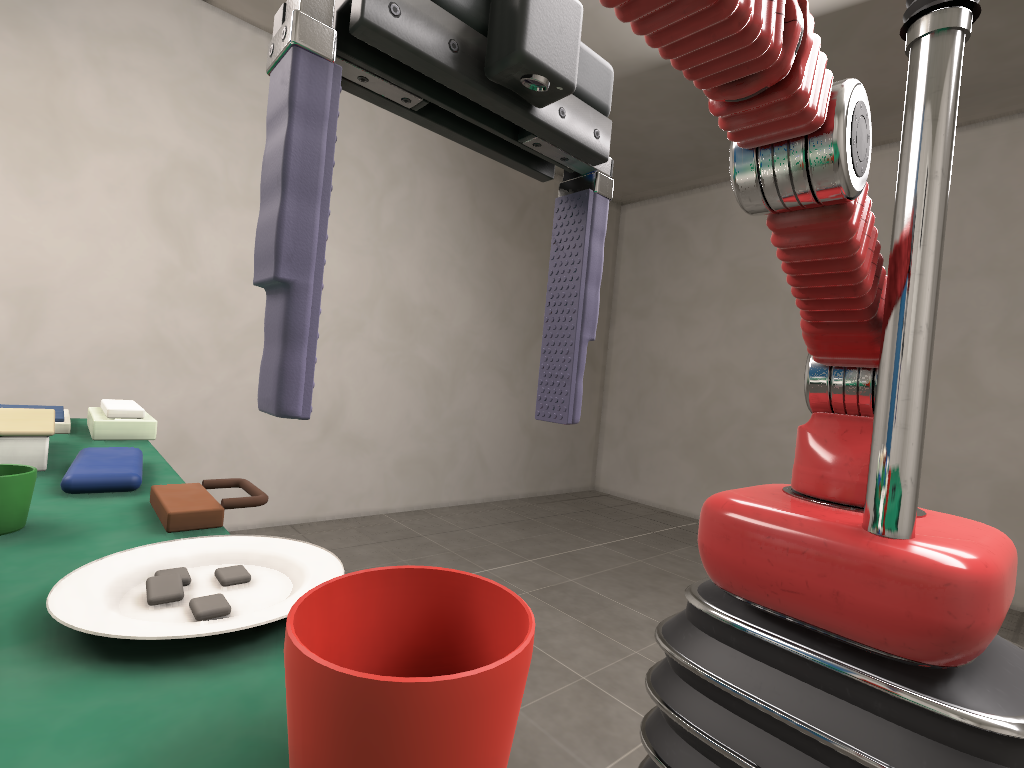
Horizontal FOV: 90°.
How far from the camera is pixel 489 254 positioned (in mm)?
3849

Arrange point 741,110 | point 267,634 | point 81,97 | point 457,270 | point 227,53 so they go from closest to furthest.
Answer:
point 267,634
point 741,110
point 81,97
point 227,53
point 457,270

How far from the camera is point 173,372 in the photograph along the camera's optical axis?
8.455ft

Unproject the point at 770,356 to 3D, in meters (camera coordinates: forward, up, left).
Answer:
(3.745, 0.201, -1.886)

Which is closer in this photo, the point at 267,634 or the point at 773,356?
the point at 267,634

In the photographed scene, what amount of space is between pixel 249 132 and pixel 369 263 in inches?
35.93

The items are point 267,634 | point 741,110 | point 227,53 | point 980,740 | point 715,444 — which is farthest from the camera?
point 715,444

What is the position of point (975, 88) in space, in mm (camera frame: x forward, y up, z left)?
(2666, 1535, -2408)

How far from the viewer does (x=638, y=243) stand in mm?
4672

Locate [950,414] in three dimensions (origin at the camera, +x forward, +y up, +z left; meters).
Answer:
(2.975, -0.177, -2.542)

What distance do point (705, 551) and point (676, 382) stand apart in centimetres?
376.1

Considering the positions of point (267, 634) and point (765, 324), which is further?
point (765, 324)

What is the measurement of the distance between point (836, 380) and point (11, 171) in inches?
120.32

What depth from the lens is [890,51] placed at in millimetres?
2453

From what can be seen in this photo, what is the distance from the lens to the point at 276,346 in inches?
6.71

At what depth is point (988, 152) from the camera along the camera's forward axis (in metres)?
2.925

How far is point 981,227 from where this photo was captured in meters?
2.926

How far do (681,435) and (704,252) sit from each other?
1.507m

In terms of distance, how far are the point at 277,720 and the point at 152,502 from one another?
44.4 cm

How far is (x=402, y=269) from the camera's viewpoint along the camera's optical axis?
3.380 meters

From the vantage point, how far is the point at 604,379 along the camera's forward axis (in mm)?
4858

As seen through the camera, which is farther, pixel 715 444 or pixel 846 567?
pixel 715 444

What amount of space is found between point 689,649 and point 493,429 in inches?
128.37
